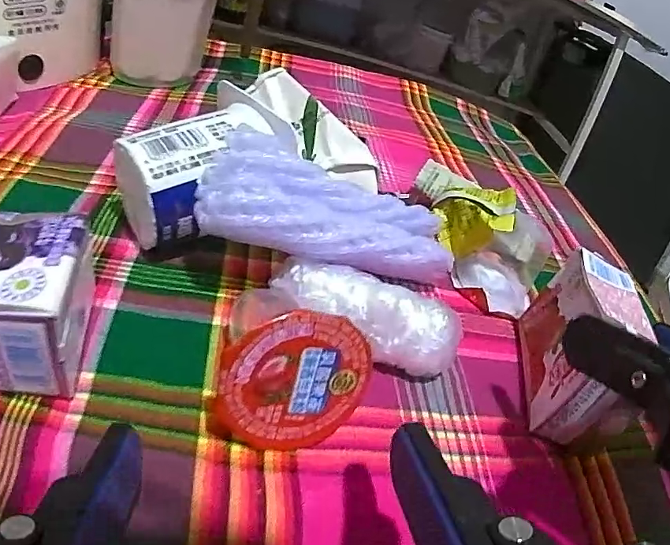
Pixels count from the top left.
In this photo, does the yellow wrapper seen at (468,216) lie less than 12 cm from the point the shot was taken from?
No.

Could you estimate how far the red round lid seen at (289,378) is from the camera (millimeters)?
Approx. 131 mm.

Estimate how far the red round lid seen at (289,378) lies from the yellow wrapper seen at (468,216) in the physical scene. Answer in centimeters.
Approx. 13.7 cm.

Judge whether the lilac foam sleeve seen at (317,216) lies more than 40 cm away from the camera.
No.

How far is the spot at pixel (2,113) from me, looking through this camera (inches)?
Approx. 10.1 in.

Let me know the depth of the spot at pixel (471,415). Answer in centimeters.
Approx. 17.5 cm.

